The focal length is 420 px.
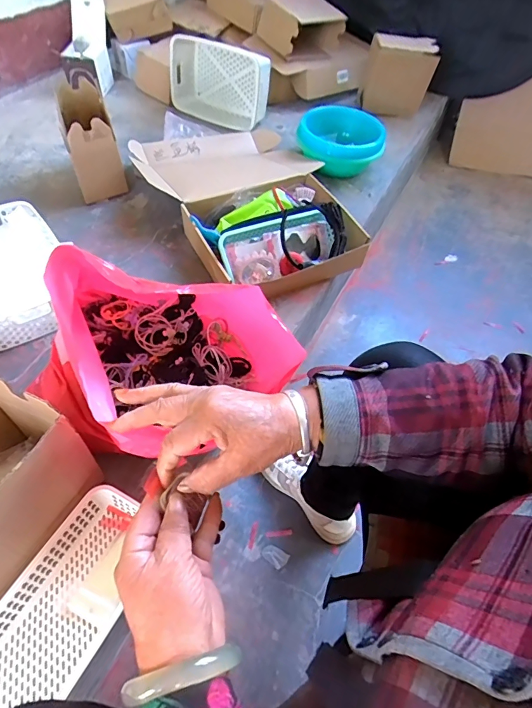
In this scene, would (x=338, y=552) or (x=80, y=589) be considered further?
(x=338, y=552)

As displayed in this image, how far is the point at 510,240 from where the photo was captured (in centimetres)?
135.3

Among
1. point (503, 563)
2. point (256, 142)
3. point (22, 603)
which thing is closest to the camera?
point (503, 563)

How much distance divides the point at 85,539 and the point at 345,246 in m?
0.731

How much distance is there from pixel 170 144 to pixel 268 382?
861 millimetres

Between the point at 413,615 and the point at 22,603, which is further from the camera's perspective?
the point at 22,603

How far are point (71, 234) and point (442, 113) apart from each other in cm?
150.1

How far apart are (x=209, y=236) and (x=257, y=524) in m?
0.580

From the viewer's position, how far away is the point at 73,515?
1.877 feet

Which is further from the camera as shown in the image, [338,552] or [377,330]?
[377,330]

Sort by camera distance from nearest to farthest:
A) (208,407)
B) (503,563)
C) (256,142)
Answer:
(503,563)
(208,407)
(256,142)

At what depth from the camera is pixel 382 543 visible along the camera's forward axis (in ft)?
1.374

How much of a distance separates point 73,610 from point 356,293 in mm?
950

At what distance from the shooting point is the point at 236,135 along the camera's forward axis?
126.7 centimetres

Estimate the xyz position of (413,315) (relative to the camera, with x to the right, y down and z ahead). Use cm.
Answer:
(40.2, -10.7, 113.8)

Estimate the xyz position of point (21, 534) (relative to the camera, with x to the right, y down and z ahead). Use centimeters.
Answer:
(-28.4, 21.0, 48.7)

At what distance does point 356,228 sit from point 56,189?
755mm

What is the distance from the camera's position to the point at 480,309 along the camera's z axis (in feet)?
3.828

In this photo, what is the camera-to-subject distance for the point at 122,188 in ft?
3.436

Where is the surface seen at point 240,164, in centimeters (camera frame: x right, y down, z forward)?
(-7.3, -54.7, 120.5)

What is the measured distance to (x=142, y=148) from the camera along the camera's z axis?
1.129 m

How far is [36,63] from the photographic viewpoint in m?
1.423

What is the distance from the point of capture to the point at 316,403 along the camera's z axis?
340 millimetres
